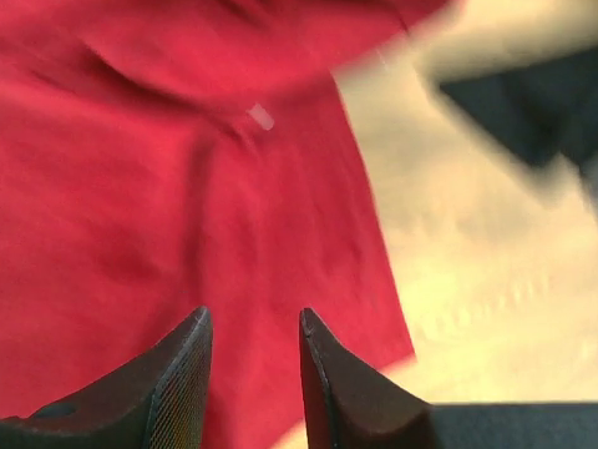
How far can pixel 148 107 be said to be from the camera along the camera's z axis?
24.2 centimetres

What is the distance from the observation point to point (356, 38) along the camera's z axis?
26.2cm

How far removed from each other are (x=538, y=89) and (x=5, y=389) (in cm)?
25.2

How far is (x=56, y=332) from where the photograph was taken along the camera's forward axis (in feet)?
0.691

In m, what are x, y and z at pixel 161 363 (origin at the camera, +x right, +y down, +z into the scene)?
(-0.028, 0.029, 0.097)

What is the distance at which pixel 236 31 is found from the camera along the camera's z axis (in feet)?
0.882

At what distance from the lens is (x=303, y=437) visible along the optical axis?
0.931 feet

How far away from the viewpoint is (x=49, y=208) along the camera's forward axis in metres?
0.213

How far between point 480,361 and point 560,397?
128 mm

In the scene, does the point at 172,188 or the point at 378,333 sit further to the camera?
the point at 378,333

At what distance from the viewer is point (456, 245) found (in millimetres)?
372

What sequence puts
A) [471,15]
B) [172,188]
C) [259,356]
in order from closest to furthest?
[172,188] < [259,356] < [471,15]

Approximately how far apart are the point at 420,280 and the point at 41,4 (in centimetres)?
27.6

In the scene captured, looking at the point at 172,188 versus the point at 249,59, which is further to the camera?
the point at 249,59

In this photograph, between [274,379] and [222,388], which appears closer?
[222,388]

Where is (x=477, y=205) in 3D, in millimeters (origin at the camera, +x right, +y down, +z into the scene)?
(139, -15, 390)

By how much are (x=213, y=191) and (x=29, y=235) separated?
9.2cm

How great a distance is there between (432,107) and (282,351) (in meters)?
0.210

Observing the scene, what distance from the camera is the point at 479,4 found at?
0.404 metres

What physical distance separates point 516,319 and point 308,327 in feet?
1.118

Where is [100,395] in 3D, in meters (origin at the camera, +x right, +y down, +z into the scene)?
(-0.034, 0.029, 0.079)

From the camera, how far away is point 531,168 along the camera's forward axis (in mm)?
193

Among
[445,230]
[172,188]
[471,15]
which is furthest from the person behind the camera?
[471,15]
